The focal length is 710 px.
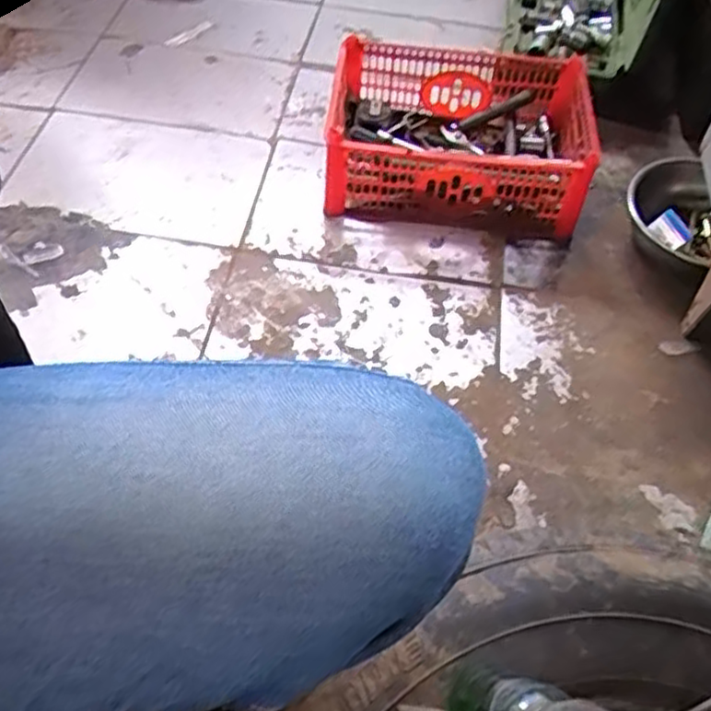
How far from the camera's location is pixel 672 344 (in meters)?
0.972

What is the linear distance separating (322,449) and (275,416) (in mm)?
27

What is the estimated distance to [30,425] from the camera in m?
0.316

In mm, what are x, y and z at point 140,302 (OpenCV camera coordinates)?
(-295, -73, 980)

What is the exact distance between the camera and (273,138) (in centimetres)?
113.5

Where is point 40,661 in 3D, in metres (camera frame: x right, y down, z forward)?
(-0.137, 0.133, 0.309)

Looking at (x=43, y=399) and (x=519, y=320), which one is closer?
(x=43, y=399)

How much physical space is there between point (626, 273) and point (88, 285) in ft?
2.496

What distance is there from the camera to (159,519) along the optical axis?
29.8 cm

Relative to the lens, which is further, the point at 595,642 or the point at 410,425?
the point at 595,642

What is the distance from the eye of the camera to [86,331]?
94.8cm

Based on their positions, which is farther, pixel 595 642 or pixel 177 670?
pixel 595 642

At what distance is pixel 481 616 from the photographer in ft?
1.971

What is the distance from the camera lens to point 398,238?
106.9cm

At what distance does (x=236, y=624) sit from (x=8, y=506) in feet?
0.354

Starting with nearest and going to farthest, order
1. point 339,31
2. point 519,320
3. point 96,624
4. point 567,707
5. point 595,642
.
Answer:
1. point 96,624
2. point 567,707
3. point 595,642
4. point 519,320
5. point 339,31

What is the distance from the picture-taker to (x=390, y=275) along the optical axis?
1023mm

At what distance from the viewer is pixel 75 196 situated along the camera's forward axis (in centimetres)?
105.9

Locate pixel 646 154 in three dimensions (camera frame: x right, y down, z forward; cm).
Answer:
(45.6, -31.6, 112.0)

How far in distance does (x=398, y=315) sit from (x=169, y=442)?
0.707 meters

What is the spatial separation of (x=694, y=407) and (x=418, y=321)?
0.384 metres

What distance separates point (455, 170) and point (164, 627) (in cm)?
81.9

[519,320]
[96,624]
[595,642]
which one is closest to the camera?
[96,624]
